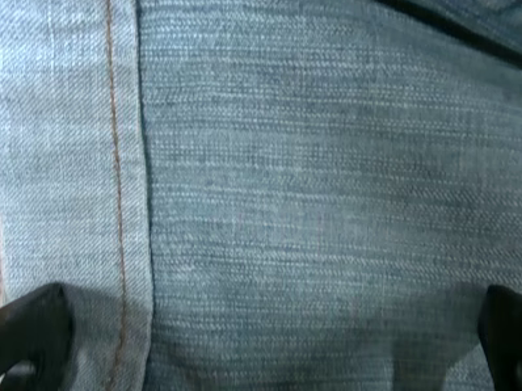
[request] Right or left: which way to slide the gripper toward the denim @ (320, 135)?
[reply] Right
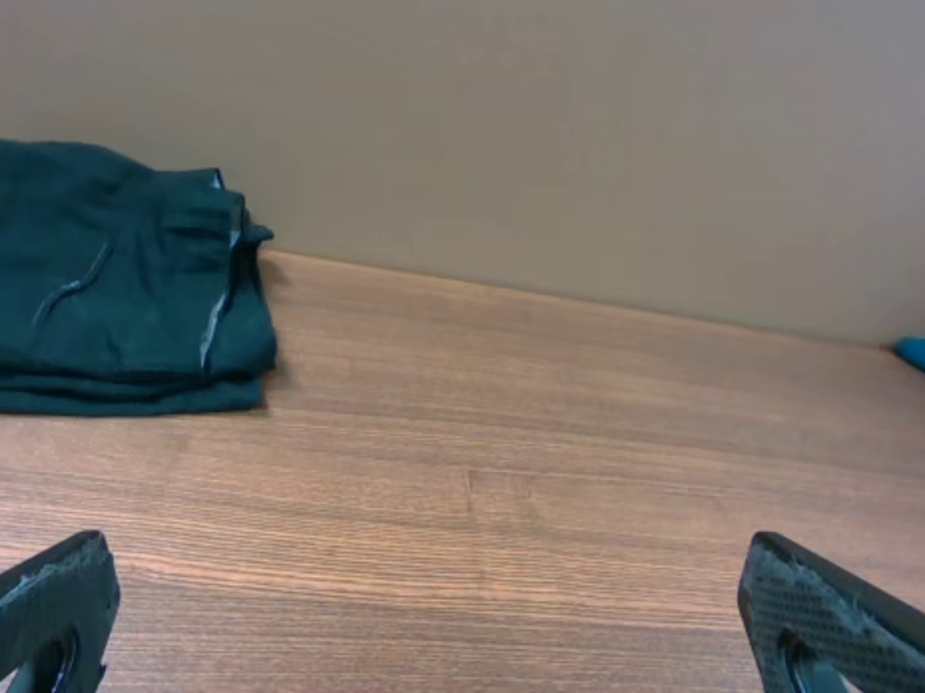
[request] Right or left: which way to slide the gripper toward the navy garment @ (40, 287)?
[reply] Left
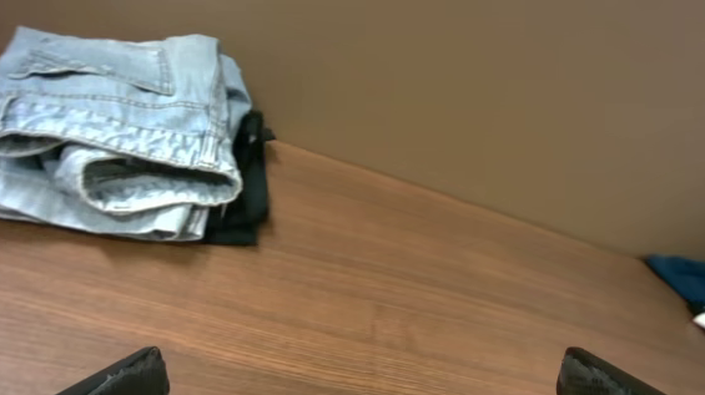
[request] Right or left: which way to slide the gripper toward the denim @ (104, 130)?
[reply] Left
